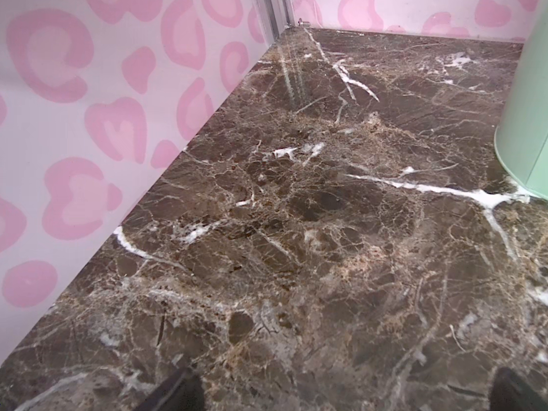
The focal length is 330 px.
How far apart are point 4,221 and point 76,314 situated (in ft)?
0.280

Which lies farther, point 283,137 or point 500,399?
point 283,137

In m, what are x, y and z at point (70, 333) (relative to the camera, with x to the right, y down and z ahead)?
(-0.121, 0.074, 0.237)

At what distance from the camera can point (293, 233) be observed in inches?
9.18

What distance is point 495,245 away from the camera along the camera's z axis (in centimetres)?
18.3

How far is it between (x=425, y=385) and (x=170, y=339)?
146mm

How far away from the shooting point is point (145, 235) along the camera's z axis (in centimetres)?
27.0

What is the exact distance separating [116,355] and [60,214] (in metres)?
0.135

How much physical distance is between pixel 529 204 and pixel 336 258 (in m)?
0.133

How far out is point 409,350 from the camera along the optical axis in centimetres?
16.7

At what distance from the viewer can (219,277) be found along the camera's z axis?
0.230m

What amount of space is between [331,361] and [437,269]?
0.080m

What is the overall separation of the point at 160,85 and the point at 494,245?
31.9cm

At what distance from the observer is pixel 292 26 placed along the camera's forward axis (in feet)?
1.382

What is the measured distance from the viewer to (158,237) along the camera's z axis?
10.47 inches

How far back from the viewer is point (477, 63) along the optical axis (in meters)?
0.283

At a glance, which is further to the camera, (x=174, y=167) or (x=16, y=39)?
(x=174, y=167)

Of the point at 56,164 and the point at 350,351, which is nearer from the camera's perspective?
the point at 350,351

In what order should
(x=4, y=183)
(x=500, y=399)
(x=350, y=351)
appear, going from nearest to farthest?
(x=500, y=399) < (x=350, y=351) < (x=4, y=183)

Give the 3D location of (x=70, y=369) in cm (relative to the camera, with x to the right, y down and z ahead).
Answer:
(-11.3, 8.9, 22.2)

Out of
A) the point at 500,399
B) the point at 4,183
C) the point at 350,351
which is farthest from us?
the point at 4,183

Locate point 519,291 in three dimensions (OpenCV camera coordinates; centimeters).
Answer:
(13.8, 4.6, 16.4)

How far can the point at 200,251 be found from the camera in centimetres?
24.7
